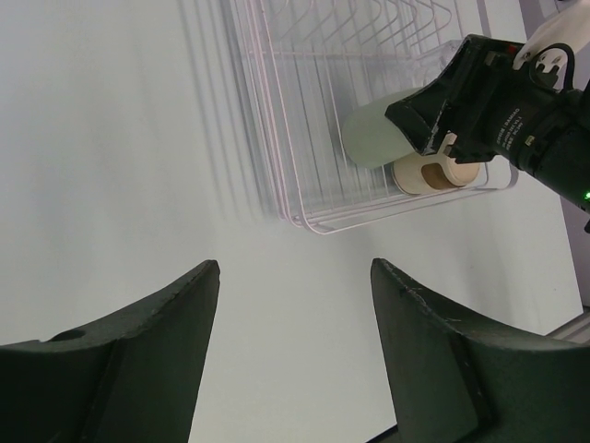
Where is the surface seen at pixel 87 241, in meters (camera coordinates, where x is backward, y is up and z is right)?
(-0.337, -0.016, -0.199)

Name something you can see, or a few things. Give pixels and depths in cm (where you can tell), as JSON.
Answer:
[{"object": "pale green cup", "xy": [369, 137], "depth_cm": 41.7}, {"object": "clear dish rack", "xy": [295, 138]}, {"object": "beige cup", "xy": [426, 175], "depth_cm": 43.8}]

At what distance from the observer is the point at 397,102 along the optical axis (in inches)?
14.10

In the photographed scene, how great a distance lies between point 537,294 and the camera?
0.625 m

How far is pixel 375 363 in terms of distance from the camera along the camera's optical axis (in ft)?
1.544

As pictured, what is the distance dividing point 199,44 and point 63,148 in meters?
0.179

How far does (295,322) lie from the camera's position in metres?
0.425

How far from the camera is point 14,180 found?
0.315m

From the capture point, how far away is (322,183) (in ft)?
1.481

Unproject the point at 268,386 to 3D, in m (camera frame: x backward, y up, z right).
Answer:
(-0.406, -0.183, -0.033)

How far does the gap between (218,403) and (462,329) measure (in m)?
0.367

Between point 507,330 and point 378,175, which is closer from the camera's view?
point 507,330

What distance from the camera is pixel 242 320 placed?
0.397m

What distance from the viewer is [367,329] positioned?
0.468 m

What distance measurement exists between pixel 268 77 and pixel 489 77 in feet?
0.814

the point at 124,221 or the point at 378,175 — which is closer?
the point at 124,221

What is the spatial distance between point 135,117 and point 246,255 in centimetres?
18.2

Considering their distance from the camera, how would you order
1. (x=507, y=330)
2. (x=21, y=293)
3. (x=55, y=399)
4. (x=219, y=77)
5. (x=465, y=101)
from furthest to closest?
(x=219, y=77)
(x=21, y=293)
(x=465, y=101)
(x=507, y=330)
(x=55, y=399)
